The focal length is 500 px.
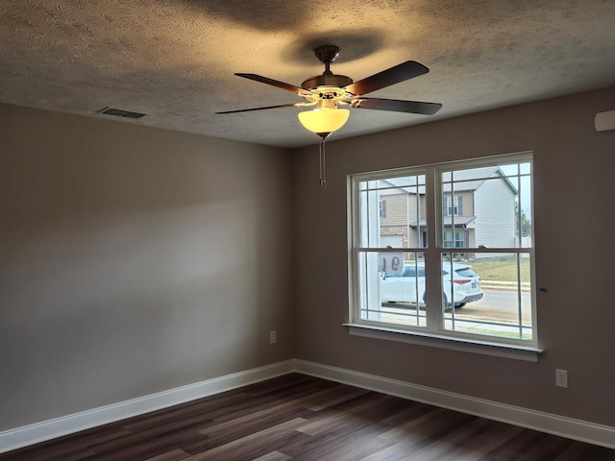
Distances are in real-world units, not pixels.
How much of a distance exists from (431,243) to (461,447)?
166cm

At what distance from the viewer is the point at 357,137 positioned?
190 inches

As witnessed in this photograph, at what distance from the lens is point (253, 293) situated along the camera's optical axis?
5.05m

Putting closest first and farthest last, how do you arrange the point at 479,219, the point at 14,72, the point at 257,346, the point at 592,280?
1. the point at 14,72
2. the point at 592,280
3. the point at 479,219
4. the point at 257,346

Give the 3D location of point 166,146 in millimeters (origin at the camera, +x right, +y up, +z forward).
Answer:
(-1239, 740, 4418)

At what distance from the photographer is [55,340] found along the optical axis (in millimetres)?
3703

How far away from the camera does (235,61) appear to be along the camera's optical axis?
277cm

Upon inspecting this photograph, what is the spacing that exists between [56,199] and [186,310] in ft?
4.76

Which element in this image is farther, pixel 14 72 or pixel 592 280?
pixel 592 280

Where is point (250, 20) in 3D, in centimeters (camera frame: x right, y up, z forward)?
(-26, 95, 226)

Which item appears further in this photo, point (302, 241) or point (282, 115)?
point (302, 241)

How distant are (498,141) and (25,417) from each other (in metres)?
4.02

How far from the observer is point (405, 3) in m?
2.12

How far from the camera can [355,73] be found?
3039 millimetres

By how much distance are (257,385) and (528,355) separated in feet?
8.22

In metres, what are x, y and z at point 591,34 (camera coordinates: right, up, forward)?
(1.39, 0.96, 2.45)

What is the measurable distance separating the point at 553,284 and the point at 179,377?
3.15 metres

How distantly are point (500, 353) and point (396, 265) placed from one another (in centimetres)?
122

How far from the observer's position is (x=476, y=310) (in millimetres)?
4090

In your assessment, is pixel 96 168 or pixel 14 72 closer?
pixel 14 72

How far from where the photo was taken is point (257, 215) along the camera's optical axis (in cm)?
513

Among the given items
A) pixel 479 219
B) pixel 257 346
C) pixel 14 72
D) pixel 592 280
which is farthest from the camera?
pixel 257 346

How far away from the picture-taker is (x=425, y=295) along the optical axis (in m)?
4.42
